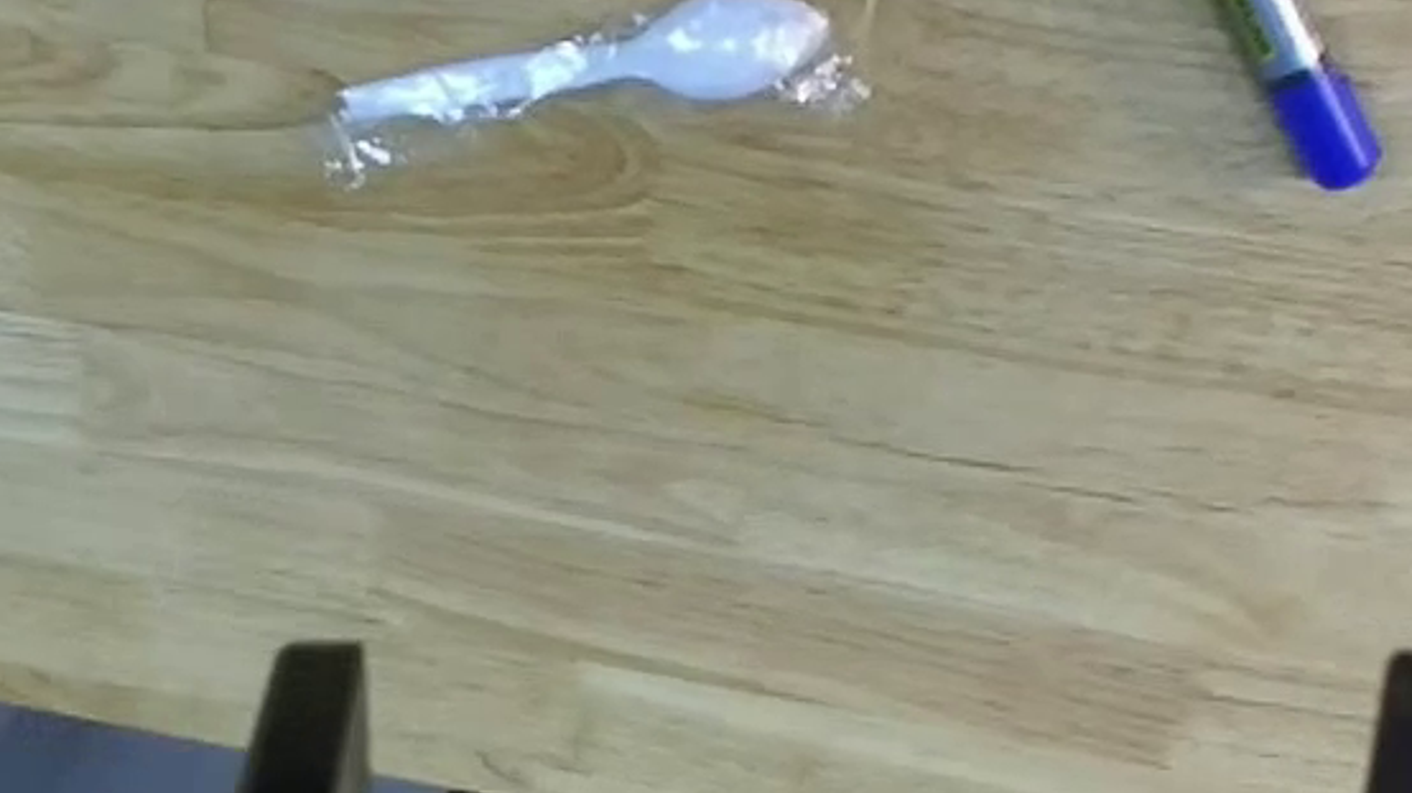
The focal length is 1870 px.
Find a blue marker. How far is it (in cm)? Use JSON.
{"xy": [1318, 113], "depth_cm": 51.3}
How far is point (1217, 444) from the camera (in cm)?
58.4
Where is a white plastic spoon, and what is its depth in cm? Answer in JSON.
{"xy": [730, 44], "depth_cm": 53.9}
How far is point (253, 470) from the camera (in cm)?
65.5
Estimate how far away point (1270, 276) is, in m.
0.554
